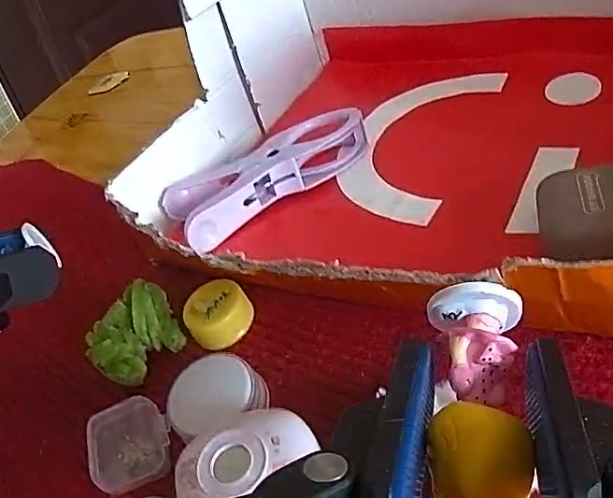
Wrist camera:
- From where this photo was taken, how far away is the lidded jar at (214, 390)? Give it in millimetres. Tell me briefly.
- The depth of the lidded jar at (214, 390) is 210 mm.
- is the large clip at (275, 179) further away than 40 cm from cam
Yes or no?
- no
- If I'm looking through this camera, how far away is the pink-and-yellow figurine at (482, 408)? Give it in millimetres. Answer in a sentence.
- From where the picture was taken, the pink-and-yellow figurine at (482, 408) is about 99 mm away.
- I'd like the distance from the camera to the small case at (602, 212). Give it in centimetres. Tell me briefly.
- The depth of the small case at (602, 212) is 18.1 cm.
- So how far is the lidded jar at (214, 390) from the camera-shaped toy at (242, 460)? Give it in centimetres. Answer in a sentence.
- The actual distance between the lidded jar at (214, 390) and the camera-shaped toy at (242, 460) is close to 4.5 cm.
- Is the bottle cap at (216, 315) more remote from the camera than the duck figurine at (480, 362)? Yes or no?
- yes
